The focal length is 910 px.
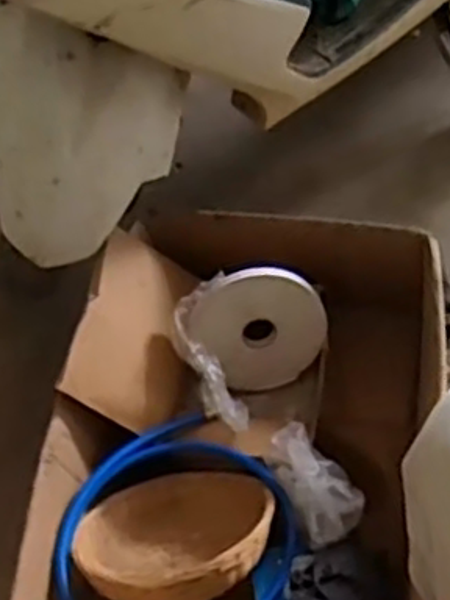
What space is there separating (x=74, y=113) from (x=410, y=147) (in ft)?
1.906

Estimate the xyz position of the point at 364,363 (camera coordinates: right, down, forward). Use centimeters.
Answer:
(17.1, 7.7, 110.7)

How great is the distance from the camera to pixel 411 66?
4.452 ft

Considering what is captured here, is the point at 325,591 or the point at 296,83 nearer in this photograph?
the point at 325,591

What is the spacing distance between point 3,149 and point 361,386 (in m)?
0.503

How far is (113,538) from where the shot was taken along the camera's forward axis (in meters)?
1.011

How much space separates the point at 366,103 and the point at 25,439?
69.1cm

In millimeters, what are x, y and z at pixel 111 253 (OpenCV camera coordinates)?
(-128, -53, 1041)

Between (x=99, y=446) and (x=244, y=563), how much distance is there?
0.223m

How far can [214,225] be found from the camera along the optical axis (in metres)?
1.099

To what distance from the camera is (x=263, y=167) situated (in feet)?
4.410

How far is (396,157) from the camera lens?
1.342 m

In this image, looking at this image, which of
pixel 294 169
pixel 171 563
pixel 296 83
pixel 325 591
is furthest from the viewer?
pixel 294 169

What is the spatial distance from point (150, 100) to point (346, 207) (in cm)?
42.0

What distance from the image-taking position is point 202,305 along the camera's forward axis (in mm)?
1055

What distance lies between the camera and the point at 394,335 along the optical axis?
3.534ft

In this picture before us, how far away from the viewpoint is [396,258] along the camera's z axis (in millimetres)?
1043

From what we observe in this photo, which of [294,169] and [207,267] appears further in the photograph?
[294,169]

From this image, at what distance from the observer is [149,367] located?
1.052 m

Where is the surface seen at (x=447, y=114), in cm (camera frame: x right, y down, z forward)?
(33.4, -27.8, 134.0)

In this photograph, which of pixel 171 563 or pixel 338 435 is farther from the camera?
pixel 338 435

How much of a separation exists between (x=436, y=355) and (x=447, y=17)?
601 millimetres

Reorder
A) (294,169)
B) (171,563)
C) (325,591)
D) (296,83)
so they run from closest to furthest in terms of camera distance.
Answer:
1. (325,591)
2. (171,563)
3. (296,83)
4. (294,169)
